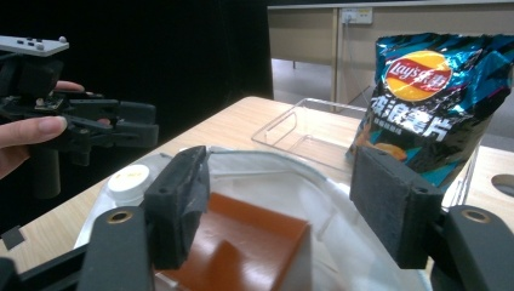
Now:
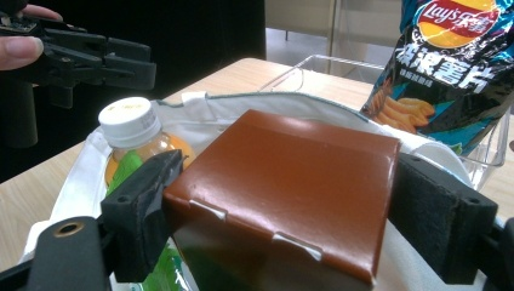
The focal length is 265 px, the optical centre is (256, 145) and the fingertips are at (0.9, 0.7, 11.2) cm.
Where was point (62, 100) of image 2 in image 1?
[81, 160]
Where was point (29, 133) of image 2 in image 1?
[53, 187]
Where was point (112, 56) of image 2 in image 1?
[121, 122]
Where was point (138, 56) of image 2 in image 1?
[145, 115]
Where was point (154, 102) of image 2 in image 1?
[158, 154]
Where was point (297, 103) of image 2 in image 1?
[273, 160]
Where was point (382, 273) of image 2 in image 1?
out of view
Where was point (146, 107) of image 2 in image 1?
[144, 174]
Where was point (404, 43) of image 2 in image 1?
[376, 94]
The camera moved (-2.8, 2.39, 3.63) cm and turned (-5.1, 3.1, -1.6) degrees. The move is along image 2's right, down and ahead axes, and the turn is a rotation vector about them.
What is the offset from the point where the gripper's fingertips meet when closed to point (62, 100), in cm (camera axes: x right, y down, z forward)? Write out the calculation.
In image 1: (81, 160)
Lens distortion: small
Without the rotation = (81, 160) rotated by (5.1, -3.1, 1.6) degrees = (60, 131)
Parallax in y = 131 − 100 = 31 px
Pixels from centre = 131 − 145 = -14 px
Depth = (focal length × move down − pixels from centre × move ahead) / parallax = (265 × 2.39 − (-14) × 3.63) / 31 = (633.35 − (-50.82)) / 31 = 684.17 / 31 = 22.1 cm
Right of the camera ≈ -16.4 cm
Down from the camera ≈ -3.9 cm
From the fingertips = (right, down, depth) − fingertips = (-16.4, -3.9, 22.1) − (0.9, 0.7, 11.2) = (-17.3, -4.6, 10.9) cm
Between the fingers? no
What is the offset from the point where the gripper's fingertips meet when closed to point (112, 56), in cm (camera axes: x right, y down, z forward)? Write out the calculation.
In image 1: (121, 122)
Lens distortion: small
Without the rotation = (121, 122) rotated by (5.1, -3.1, 1.6) degrees = (102, 93)
Parallax in y = 93 − 56 = 37 px
Pixels from centre = 93 − 145 = -52 px
Depth = (focal length × move down − pixels from centre × move ahead) / parallax = (265 × 2.39 − (-52) × 3.63) / 37 = (633.35 − (-188.76)) / 37 = 822.11 / 37 = 22.2 cm
Right of the camera ≈ -12.2 cm
Down from the camera ≈ -7.6 cm
From the fingertips = (right, down, depth) − fingertips = (-12.2, -7.6, 22.2) − (0.9, 0.7, 11.2) = (-13.1, -8.3, 11.0) cm
Between the fingers? no
